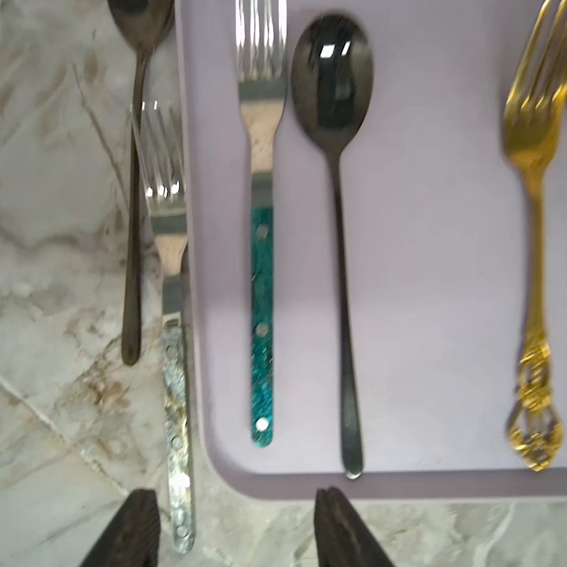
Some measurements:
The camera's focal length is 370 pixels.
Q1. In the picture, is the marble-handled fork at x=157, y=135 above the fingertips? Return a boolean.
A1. True.

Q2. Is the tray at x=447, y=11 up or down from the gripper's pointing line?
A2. In the gripper's own frame, the vertical direction toward the tray at x=447, y=11 is up.

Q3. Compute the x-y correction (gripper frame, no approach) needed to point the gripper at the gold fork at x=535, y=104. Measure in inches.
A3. The sideways and vertical offset from the gripper's axis to the gold fork at x=535, y=104 is 5.6 inches to the right and 3.4 inches up.

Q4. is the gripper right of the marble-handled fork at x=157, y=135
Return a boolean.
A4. True

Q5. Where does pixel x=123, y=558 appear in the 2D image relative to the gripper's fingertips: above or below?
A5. In the 2D image, pixel x=123, y=558 is below the gripper's fingertips.

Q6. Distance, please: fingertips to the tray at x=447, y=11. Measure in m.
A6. The gap is 0.233 metres.

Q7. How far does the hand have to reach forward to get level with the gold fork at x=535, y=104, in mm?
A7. About 135 millimetres along the axis.

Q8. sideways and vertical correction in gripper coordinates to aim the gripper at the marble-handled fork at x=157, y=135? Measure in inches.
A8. It's 1.8 inches to the left and 2.8 inches up in the gripper's frame.

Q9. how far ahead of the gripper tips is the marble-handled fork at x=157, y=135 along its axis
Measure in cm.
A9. Roughly 15.4 centimetres ahead of the tips.

